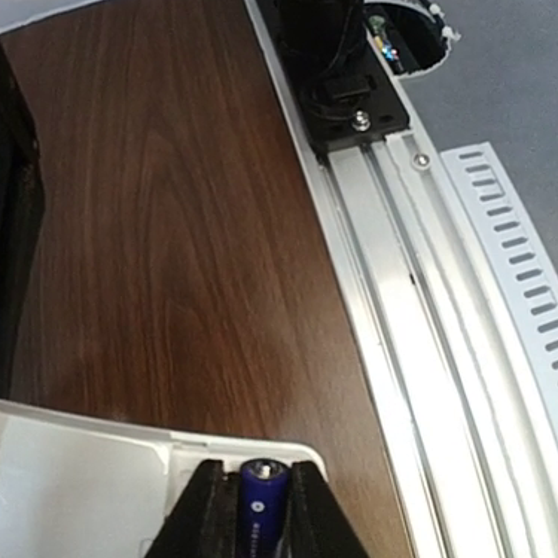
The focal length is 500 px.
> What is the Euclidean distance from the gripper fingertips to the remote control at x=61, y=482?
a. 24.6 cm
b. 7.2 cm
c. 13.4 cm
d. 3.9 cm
d
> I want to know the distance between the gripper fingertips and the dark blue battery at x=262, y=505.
1.0 cm
